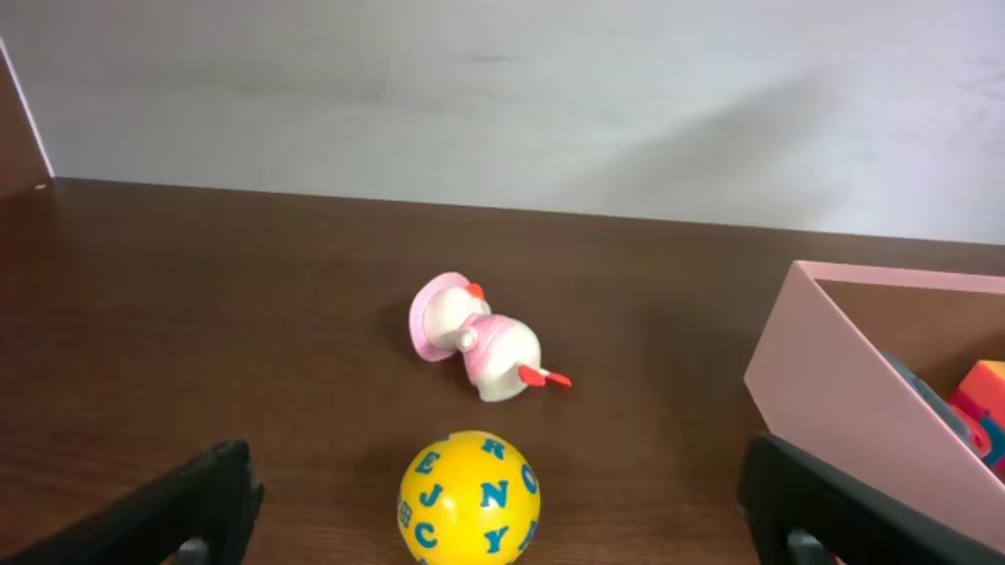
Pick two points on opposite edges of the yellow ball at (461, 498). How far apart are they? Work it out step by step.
Real size: about 6.4 cm
Edges: (399, 498), (539, 498)
Size in the image = 539 - 399 = 140 px
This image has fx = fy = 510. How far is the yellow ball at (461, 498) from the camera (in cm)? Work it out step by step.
Distance = focal length * real size / size in the image = 510 * 6.4 / 140 = 23.3 cm
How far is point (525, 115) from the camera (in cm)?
57.3
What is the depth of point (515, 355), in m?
0.33
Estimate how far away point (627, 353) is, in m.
0.40
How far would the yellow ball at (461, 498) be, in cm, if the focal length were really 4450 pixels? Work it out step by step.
Distance = focal length * real size / size in the image = 4450 * 6.4 / 140 = 203.4 cm
